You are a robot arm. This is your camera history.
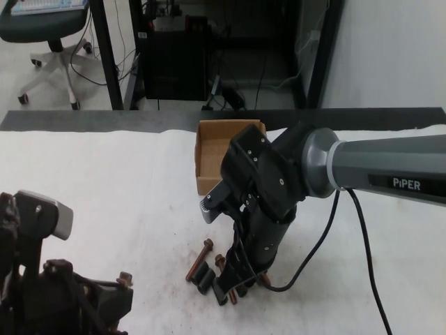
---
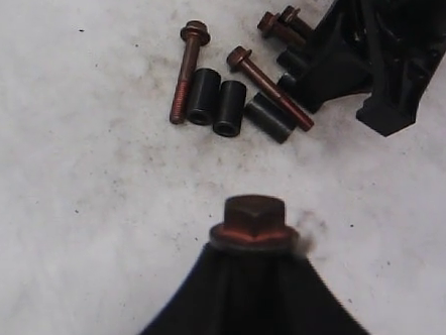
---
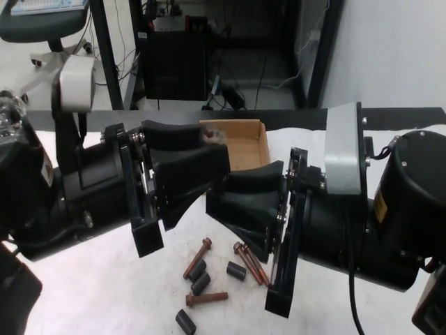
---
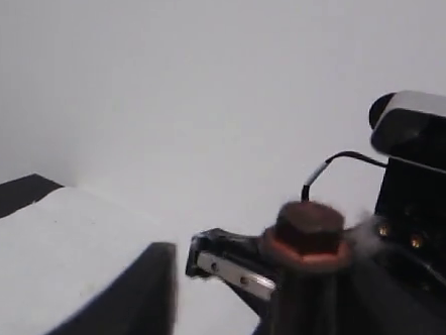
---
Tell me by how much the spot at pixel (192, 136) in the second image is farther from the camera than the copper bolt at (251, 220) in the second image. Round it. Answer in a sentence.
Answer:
Relative to the copper bolt at (251, 220) in the second image, the spot at pixel (192, 136) in the second image is further back by 0.21 metres.
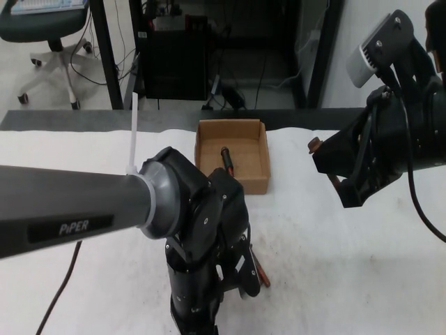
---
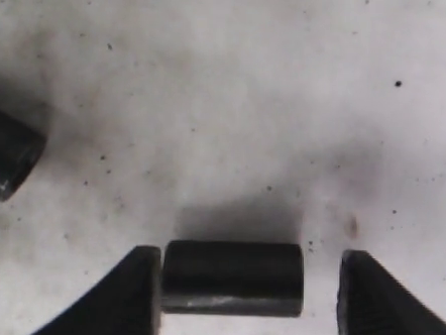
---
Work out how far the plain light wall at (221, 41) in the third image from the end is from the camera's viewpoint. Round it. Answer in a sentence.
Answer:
As far as I can tell, the plain light wall at (221, 41) in the third image from the end is 0.68 metres from the camera.
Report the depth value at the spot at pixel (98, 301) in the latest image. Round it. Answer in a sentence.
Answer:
The estimated depth of the spot at pixel (98, 301) in the latest image from the camera is 0.09 metres.
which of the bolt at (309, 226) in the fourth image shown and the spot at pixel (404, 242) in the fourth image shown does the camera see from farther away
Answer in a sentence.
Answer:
Of the bolt at (309, 226) in the fourth image shown and the spot at pixel (404, 242) in the fourth image shown, the one sitting further away is the spot at pixel (404, 242) in the fourth image shown.
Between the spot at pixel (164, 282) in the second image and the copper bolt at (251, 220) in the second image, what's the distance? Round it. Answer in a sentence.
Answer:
Going straight from the spot at pixel (164, 282) in the second image to the copper bolt at (251, 220) in the second image covers 0.18 metres.
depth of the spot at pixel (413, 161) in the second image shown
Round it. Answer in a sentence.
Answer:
The camera is separated from the spot at pixel (413, 161) in the second image shown by 0.35 metres.
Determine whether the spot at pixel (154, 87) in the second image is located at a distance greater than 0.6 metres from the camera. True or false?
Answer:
False.
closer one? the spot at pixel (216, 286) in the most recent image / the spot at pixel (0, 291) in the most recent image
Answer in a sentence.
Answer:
The spot at pixel (216, 286) in the most recent image and the spot at pixel (0, 291) in the most recent image differ in depth, and the closer of them is the spot at pixel (216, 286) in the most recent image.
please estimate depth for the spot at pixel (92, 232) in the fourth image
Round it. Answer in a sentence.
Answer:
The camera is separated from the spot at pixel (92, 232) in the fourth image by 0.73 metres.
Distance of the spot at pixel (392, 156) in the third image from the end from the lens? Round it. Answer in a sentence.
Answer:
In camera coordinates, the spot at pixel (392, 156) in the third image from the end has a depth of 0.21 metres.
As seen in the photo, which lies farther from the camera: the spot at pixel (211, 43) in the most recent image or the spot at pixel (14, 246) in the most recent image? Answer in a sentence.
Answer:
Looking at the spot at pixel (211, 43) in the most recent image and the spot at pixel (14, 246) in the most recent image, the one further back is the spot at pixel (14, 246) in the most recent image.
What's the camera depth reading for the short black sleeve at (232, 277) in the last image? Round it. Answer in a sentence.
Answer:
The distance from the camera to the short black sleeve at (232, 277) in the last image comes out to 0.12 metres.
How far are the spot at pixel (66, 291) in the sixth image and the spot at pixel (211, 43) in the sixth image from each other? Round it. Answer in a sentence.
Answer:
As the crow flies, the spot at pixel (66, 291) in the sixth image to the spot at pixel (211, 43) in the sixth image is 0.08 metres.
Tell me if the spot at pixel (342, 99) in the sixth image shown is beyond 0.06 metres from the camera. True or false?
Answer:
True.
